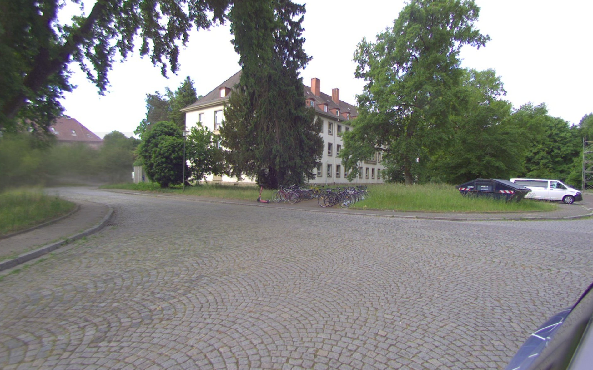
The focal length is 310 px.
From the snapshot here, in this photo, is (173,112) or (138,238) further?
(173,112)

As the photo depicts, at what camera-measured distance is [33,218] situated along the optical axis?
929 cm

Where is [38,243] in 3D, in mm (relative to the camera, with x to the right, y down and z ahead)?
(-5716, 1254, 6823)

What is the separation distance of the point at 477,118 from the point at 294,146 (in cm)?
3010

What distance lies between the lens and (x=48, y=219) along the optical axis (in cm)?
985

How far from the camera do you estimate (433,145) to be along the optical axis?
109 feet

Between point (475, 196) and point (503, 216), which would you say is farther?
point (475, 196)

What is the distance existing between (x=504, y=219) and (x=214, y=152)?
82.0ft

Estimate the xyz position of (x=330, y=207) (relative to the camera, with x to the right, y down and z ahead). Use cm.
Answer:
(185, 119, 1684)

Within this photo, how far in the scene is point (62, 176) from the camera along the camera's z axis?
50.8 m

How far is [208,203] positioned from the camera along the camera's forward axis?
17937 mm

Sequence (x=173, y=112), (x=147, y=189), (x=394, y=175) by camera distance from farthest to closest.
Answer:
1. (x=173, y=112)
2. (x=394, y=175)
3. (x=147, y=189)

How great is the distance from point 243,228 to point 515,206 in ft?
49.1

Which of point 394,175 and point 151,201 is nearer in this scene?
point 151,201

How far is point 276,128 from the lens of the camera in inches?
1024

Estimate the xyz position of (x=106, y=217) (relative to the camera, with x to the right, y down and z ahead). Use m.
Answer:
(-6.94, 1.15, 11.24)

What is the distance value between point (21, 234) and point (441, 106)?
111 feet

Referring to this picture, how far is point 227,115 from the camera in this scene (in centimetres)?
2916

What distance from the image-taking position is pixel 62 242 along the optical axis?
7194mm

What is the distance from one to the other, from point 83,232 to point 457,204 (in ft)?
54.1

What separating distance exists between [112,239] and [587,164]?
10317 centimetres

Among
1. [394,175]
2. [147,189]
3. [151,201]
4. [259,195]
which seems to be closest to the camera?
[151,201]

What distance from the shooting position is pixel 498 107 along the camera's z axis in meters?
50.3
